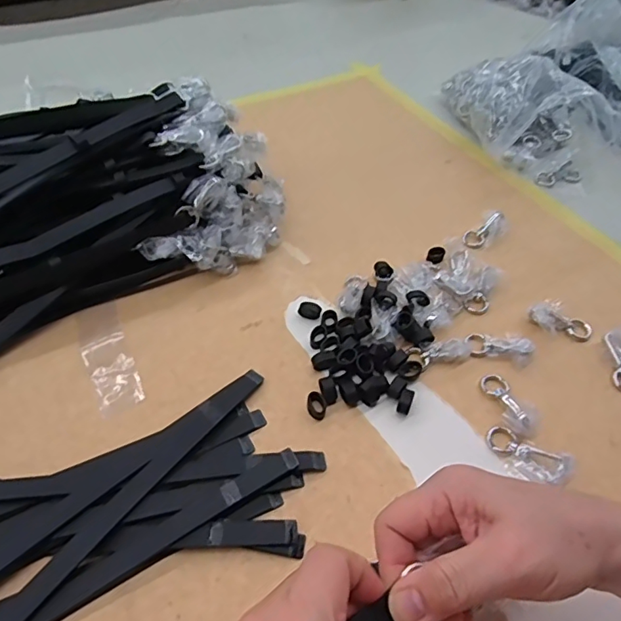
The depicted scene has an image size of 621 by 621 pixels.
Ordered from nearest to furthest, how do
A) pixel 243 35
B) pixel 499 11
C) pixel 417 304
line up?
pixel 417 304
pixel 243 35
pixel 499 11

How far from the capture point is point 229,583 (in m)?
0.313

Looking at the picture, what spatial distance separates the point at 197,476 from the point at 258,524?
2.16 inches

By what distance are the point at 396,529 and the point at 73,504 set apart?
21.7 cm

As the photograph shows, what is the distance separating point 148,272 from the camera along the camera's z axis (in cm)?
47.5

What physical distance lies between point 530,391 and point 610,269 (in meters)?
0.201

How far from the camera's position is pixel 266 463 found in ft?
1.165

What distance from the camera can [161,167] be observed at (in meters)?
0.467

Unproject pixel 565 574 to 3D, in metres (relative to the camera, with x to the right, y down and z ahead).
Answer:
(0.119, 0.123, 0.231)

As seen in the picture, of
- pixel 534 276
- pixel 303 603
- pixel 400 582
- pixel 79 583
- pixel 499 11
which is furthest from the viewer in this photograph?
pixel 499 11

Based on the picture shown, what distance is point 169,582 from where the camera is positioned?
312 mm

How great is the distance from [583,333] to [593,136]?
1.094ft

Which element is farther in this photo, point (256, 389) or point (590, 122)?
point (590, 122)

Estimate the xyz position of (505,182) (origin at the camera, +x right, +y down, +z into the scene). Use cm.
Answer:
(24.0, -15.7, 60.7)

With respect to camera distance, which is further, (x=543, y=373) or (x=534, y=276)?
(x=534, y=276)

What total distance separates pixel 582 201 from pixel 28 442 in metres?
0.633

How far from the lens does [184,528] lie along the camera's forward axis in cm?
32.6

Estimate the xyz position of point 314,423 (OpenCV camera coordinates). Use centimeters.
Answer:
(0.3, 8.9, 38.8)

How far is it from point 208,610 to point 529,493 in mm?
203

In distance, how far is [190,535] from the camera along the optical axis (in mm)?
324

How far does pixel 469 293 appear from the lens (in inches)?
18.80

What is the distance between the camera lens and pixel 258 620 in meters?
0.206
